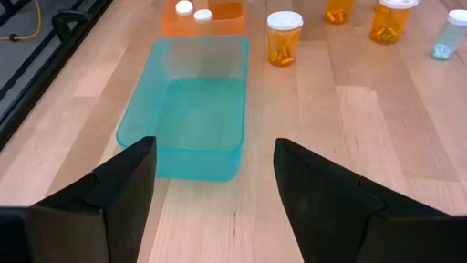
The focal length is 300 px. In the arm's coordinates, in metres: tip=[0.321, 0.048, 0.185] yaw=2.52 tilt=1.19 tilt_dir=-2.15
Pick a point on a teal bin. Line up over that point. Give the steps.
Teal bin: pixel (202, 112)
Where the gripper would land: below the image
Gap right in the image ≈ -0.018 m
Gap up in the image ≈ 0.211 m
Image right, in the arm's axes = (cos(yaw), sin(yaw)) = (cos(2.52), sin(2.52)) = (-0.813, 0.582)
Image up, in the arm's axes = (-sin(yaw), cos(yaw)) = (-0.582, -0.813)
Move = gap right × image right + gap up × image up = -0.018 × (-0.813, 0.582) + 0.211 × (-0.582, -0.813) = (-0.108, -0.182) m
Target = tip + move = (0.321, 0.048) + (-0.108, -0.182) = (0.213, -0.134) m
Distance to move = √((-0.108)² + (-0.182)²) = 0.212 m
Lined up before the move (within 0.02 m)? 0.212 ≥ 0.02, so no
